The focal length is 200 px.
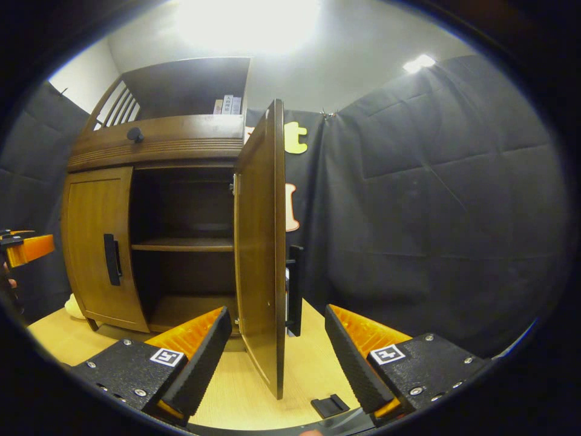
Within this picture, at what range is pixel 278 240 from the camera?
0.18 m

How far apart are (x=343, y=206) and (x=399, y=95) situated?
2.548 feet

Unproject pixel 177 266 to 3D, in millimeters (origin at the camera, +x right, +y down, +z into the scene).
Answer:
(-490, 241, 719)

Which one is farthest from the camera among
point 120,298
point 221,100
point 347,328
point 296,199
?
point 296,199

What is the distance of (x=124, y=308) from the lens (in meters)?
0.32

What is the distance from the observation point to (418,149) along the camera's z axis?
0.63 m

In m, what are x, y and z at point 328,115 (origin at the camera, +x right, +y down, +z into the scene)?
(0.317, -0.931, 1.338)

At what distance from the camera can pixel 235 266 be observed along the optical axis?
453mm

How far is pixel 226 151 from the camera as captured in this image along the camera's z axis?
436 millimetres

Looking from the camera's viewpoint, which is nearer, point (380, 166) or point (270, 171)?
point (270, 171)

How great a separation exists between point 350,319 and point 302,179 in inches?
49.23

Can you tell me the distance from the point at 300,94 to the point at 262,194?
1.67 m

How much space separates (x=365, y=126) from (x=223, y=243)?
1.00 metres

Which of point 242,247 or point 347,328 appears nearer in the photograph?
point 347,328

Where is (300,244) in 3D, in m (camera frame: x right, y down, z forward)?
(0.067, 0.200, 1.258)

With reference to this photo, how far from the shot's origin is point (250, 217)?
0.942 feet

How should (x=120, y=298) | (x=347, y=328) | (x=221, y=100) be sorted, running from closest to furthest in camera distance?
1. (x=347, y=328)
2. (x=120, y=298)
3. (x=221, y=100)

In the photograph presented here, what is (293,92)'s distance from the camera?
136.8 cm

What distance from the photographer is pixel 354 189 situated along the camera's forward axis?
0.98 meters

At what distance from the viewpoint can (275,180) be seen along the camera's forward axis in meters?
0.18

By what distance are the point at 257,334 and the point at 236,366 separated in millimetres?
282

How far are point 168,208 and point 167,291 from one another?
1.384 ft

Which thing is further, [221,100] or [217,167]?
[221,100]
